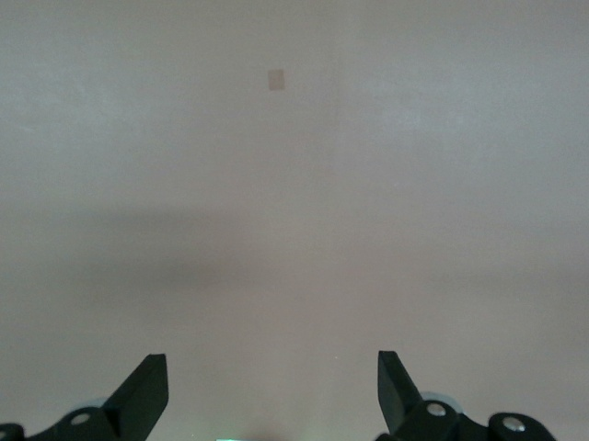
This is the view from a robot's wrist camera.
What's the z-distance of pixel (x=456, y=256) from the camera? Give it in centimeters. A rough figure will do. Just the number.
59
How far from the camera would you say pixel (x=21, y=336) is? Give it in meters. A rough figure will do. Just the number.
0.61
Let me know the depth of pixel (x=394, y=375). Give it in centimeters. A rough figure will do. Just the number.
13
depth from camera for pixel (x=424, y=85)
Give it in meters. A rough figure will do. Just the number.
0.54
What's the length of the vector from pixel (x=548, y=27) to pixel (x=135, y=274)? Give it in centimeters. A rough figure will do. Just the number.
74
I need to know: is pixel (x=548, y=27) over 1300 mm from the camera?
no
